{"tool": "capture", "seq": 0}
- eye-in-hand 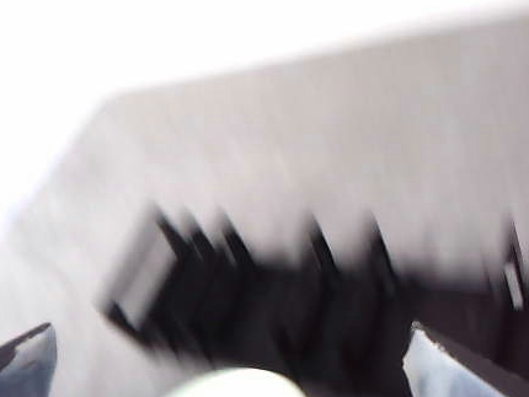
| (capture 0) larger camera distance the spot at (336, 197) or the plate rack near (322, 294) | the spot at (336, 197) |
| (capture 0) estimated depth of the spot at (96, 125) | 95 cm |
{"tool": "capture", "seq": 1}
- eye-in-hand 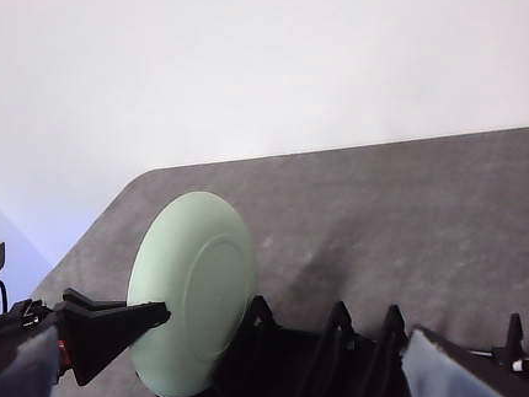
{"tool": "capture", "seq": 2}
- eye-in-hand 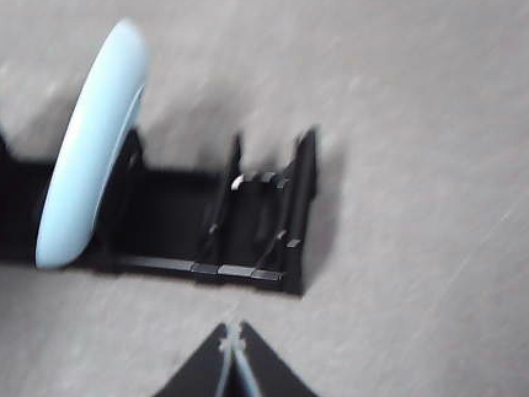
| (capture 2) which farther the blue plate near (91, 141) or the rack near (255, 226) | the rack |
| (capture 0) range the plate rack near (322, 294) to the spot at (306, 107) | 30 cm |
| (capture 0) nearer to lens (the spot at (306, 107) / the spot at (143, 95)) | the spot at (306, 107) |
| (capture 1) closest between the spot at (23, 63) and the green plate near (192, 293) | the green plate near (192, 293) |
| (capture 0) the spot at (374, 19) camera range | 73 cm |
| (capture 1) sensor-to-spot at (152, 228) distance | 47 cm |
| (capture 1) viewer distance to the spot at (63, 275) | 93 cm |
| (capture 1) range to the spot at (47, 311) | 41 cm |
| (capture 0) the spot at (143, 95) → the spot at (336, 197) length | 49 cm |
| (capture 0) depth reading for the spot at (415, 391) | 13 cm |
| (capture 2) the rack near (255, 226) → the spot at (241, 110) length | 16 cm |
